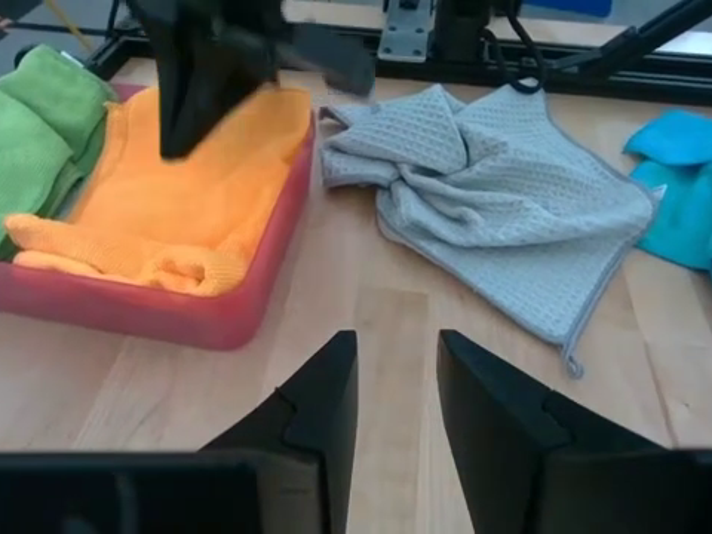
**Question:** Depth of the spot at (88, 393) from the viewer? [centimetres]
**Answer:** 27.9cm

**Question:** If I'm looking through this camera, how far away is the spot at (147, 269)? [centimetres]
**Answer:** 25.8cm

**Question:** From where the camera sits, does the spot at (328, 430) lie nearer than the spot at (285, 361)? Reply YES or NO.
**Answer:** YES

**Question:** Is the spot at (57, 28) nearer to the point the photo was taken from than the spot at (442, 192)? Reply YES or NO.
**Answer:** NO

